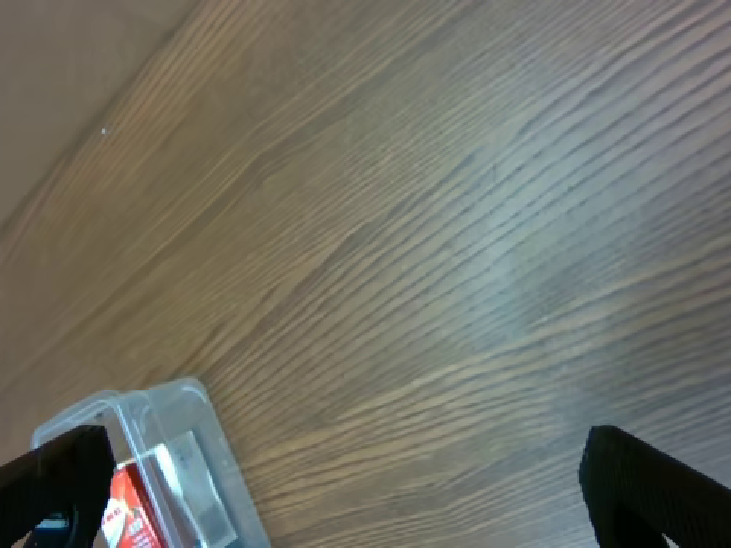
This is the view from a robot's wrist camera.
**Question:** How should I move, left or right, to get my gripper in line with the container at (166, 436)?
**Answer:** To line up with the container, the gripper must shift left.

**Question:** How far forward, along the gripper's axis, is the container from the tips of the jaws (cm)?
**Answer:** The container lies ahead of the gripper tips, along the gripper axis, by 24.3 centimeters.

